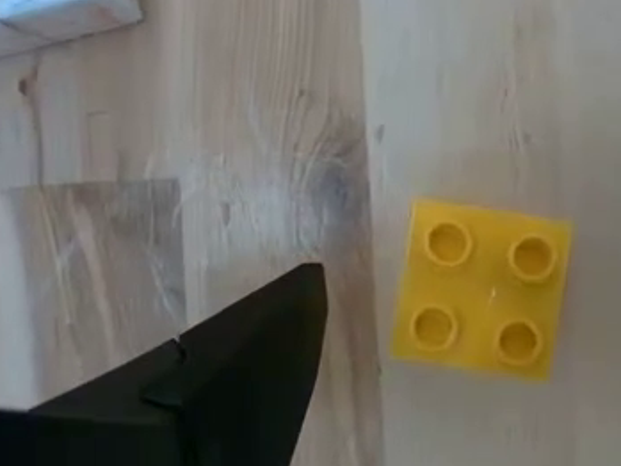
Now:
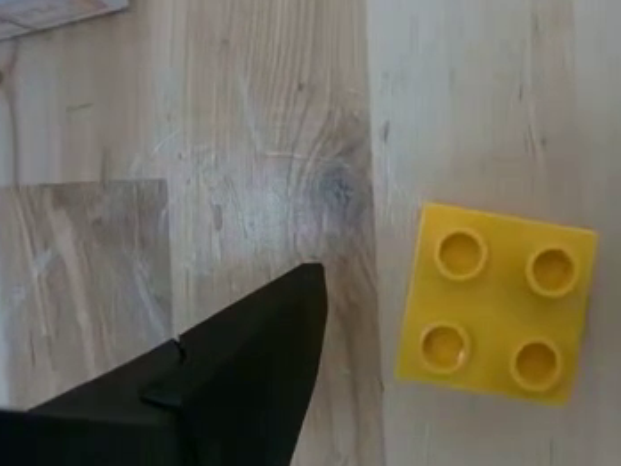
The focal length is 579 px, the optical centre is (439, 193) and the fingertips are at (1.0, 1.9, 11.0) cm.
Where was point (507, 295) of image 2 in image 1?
[491, 280]
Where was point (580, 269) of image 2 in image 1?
[558, 255]
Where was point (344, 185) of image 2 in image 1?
[342, 182]
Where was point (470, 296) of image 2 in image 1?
[457, 281]
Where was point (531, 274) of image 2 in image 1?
[512, 261]
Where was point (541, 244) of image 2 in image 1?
[522, 233]
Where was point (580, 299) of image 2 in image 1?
[558, 283]
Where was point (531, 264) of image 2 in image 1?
[512, 251]
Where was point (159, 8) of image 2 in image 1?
[170, 20]
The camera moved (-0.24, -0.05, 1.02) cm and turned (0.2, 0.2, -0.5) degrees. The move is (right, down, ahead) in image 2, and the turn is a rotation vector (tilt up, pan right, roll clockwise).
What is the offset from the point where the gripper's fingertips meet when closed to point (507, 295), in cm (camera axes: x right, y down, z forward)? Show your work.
In image 1: (491, 280)
Lens distortion: small
With the camera's turn undone = (491, 280) rotated by (-0.2, -0.2, 0.5) degrees = (488, 282)
Parallax in x = 488 - 507 = -19 px
Pixels from centre = 488 - 439 = 49 px
Depth = (focal length * move right - pixels from centre * move ahead) / parallax = (579 * (-0.24) - 49 * 1.02) / (-19) = (-138.96 - 49.98) / (-19) = -188.94 / (-19) = 9.9 cm
Right of the camera = (x - centre x) * depth / focal length = (507 - 439) * 9.9 / 579 = 1.2 cm
Down from the camera = (y - centre y) * depth / focal length = (295 - 193) * 9.9 / 579 = 1.7 cm
Offset = (right, down, depth) - fingertips = (1.2, 1.7, 9.9) - (1.0, 1.9, 11.0) = (0.2, -0.2, -1.1) cm
Would closing now pinch that exact spot? yes
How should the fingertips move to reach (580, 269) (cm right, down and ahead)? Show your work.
In image 1: (558, 255)
Lens distortion: small
With the camera's turn undone = (558, 255) rotated by (-0.2, -0.2, 0.5) degrees = (555, 258)
Parallax in x = 555 - 580 = -25 px
Pixels from centre = 555 - 439 = 116 px
Depth = (focal length * move right - pixels from centre * move ahead) / parallax = (579 * (-0.24) - 116 * 1.02) / (-25) = (-138.96 - 118.32) / (-25) = -257.28 / (-25) = 10.3 cm
Right of the camera = (x - centre x) * depth / focal length = (580 - 439) * 10.3 / 579 = 2.5 cm
Down from the camera = (y - centre y) * depth / focal length = (269 - 193) * 10.3 / 579 = 1.4 cm
Offset = (right, down, depth) - fingertips = (2.5, 1.4, 10.3) - (1.0, 1.9, 11.0) = (1.5, -0.5, -0.7) cm
Would closing now pinch that exact spot? yes
